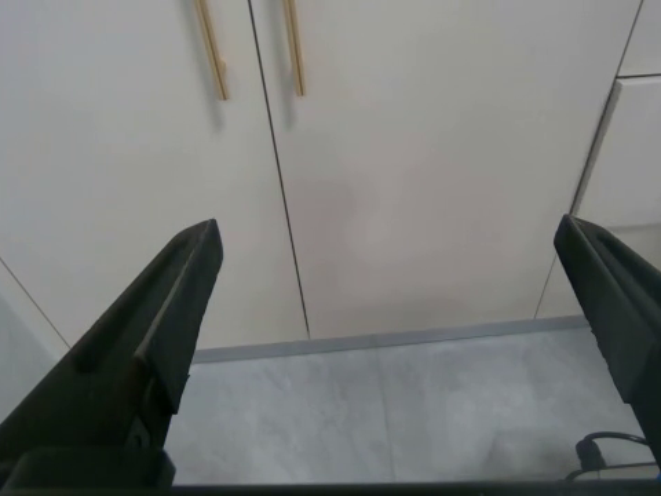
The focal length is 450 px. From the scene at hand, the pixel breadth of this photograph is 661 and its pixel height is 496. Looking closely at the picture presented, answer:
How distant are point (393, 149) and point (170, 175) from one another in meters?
0.27

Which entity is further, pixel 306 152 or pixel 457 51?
pixel 306 152

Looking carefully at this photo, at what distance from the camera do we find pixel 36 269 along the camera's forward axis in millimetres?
635

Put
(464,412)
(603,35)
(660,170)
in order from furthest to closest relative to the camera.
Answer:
(464,412) → (660,170) → (603,35)

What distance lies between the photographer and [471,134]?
0.53 metres

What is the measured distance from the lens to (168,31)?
17.52 inches

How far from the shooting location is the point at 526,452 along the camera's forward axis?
0.71 m

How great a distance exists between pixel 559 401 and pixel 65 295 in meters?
0.82

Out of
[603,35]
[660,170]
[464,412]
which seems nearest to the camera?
[603,35]

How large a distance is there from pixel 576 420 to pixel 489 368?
164 mm

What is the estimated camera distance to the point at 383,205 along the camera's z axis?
59.7cm

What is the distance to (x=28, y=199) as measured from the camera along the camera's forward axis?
1.846 feet

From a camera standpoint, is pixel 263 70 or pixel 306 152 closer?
pixel 263 70

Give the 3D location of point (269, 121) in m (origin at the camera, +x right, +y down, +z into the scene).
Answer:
(-0.068, -0.141, 0.512)

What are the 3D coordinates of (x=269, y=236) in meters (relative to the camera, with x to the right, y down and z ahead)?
(-0.082, -0.016, 0.620)

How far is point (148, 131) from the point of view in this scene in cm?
51.2

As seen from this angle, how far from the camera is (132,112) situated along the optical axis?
497 millimetres

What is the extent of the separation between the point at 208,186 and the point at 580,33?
0.45 metres

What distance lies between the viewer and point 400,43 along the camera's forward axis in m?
0.46

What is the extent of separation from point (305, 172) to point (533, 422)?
1.877 feet

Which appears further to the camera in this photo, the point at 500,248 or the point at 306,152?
the point at 500,248

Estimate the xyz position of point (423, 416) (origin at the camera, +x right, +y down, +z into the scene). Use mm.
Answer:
(160, 290, 763)

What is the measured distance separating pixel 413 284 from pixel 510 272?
0.509ft
